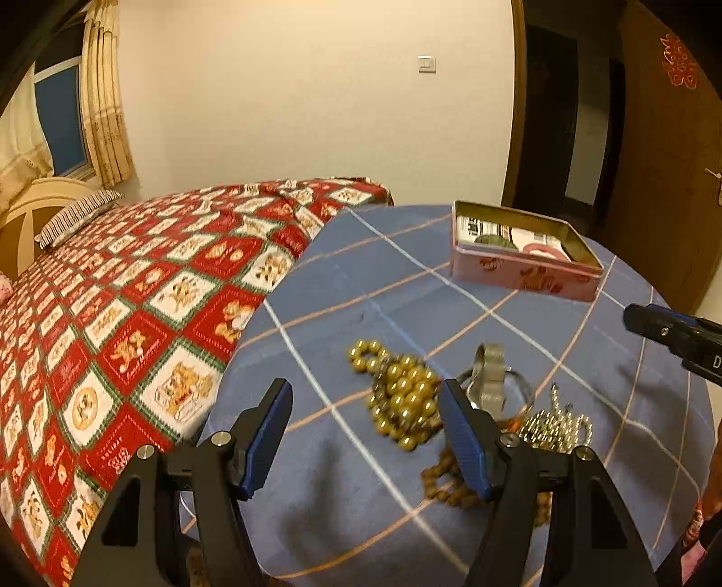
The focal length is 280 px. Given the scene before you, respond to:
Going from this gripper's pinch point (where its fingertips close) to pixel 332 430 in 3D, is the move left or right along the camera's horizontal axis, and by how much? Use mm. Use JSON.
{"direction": "left", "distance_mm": 20}

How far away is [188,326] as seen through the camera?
0.840ft

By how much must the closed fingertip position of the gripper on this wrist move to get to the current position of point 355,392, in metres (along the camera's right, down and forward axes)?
(-0.006, 0.023, 0.062)

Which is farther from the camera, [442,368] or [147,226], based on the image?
[147,226]

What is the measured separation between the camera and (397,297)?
0.910ft

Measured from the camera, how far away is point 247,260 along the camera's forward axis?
0.348 metres

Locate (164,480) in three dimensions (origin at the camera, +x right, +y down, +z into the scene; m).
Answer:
(-0.060, 0.050, 0.055)

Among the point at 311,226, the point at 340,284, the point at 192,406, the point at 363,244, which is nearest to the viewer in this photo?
the point at 192,406

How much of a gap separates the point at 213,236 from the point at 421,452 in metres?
0.428

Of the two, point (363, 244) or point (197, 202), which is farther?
point (197, 202)

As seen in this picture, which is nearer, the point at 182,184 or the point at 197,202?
the point at 197,202

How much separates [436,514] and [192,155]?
7.547ft

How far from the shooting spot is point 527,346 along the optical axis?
0.223m

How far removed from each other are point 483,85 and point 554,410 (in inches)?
57.39

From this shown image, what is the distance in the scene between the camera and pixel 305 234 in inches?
15.86

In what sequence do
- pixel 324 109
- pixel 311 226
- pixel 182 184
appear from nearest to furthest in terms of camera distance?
pixel 311 226 < pixel 324 109 < pixel 182 184

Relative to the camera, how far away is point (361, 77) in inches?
41.42

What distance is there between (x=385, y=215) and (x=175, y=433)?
0.401 metres

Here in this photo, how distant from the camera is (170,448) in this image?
16.5 centimetres

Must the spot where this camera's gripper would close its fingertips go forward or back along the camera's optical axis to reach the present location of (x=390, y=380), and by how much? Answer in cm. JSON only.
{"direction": "forward", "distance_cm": 4.9}

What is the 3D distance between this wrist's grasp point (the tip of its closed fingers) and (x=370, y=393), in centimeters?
6.7

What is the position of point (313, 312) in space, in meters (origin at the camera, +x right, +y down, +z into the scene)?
(-0.047, 0.001, 0.256)

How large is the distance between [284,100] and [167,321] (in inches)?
61.25

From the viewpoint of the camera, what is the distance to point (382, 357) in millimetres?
202

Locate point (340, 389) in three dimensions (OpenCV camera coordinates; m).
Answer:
(-0.016, 0.056, 0.193)

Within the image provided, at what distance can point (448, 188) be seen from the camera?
1356 mm

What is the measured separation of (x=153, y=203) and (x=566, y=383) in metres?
1.247
